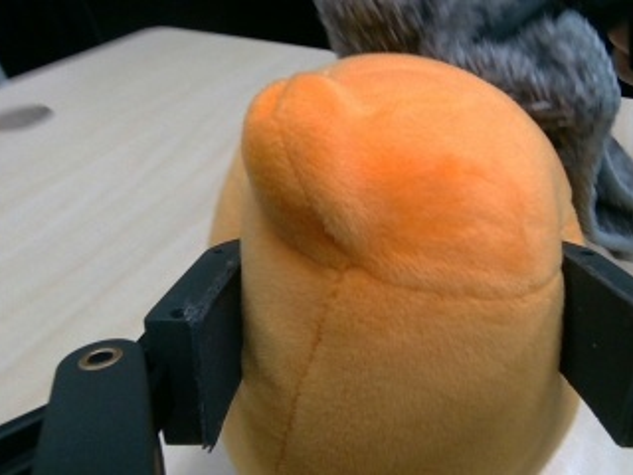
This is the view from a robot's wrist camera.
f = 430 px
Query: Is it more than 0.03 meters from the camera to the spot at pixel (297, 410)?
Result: Yes
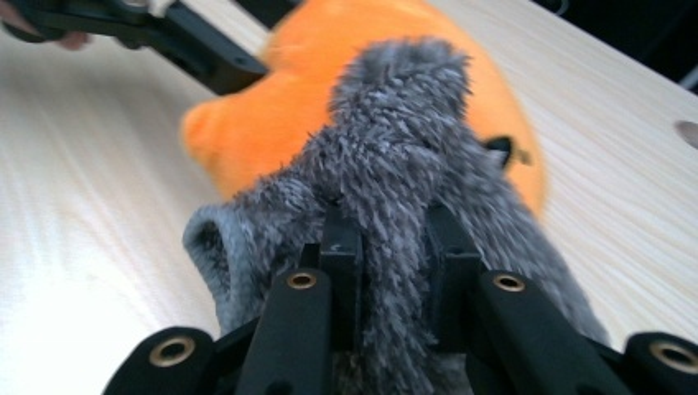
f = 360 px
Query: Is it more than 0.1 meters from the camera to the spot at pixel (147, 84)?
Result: Yes
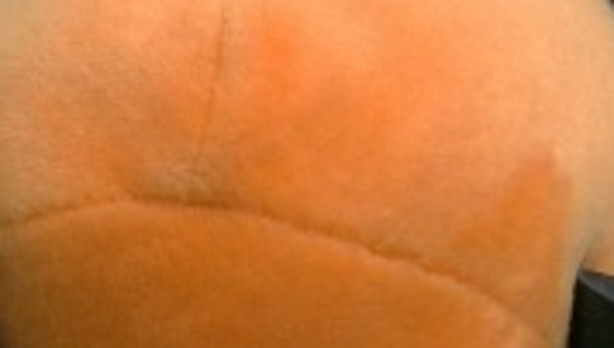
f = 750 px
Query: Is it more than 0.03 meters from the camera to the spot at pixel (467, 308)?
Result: Yes
